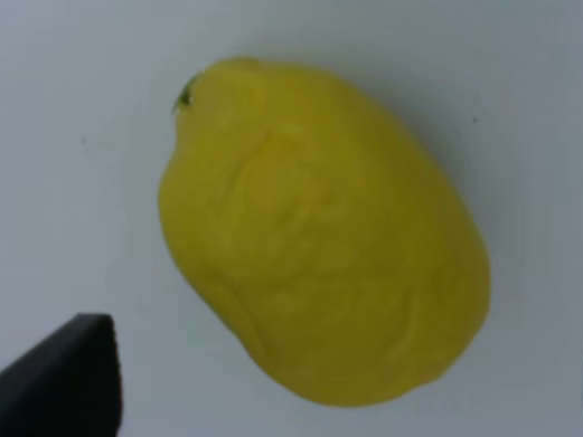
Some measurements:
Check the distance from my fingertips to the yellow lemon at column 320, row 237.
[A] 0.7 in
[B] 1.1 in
[B] 1.1 in

